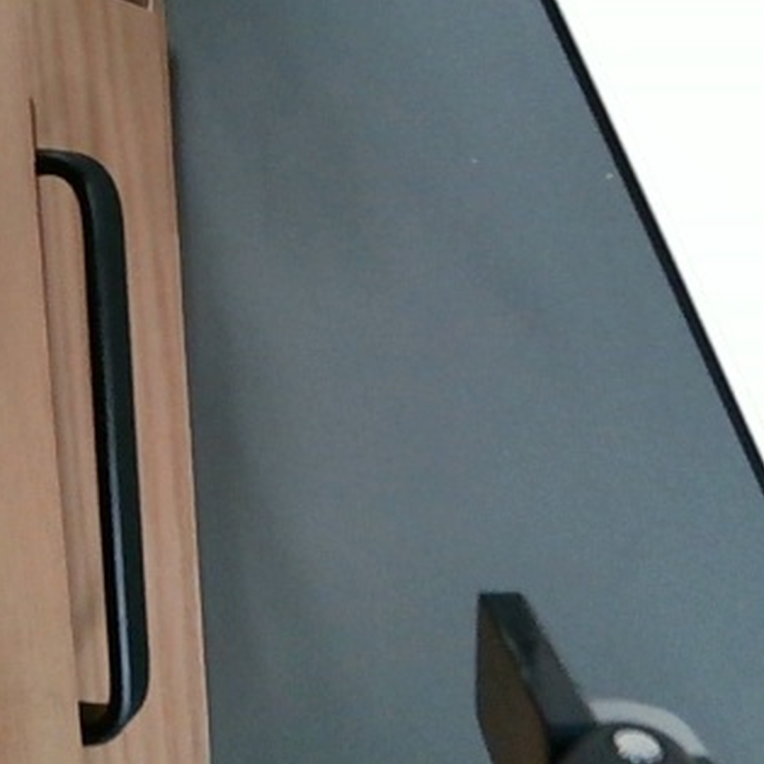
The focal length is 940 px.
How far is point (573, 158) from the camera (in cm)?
33.5
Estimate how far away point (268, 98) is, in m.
0.371
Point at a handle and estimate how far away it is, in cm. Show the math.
Position in the image: (90, 185)
Edges: (77, 153), (122, 729)
Size in pixels = √((122 − 77)² + (729 − 153)²) = 578 px
Real size ≈ 16.3 cm
Distance from the camera = focal length × real size ÷ size in pixels = 940 × 16.3 ÷ 578 = 26.5 cm
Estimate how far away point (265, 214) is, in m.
0.376
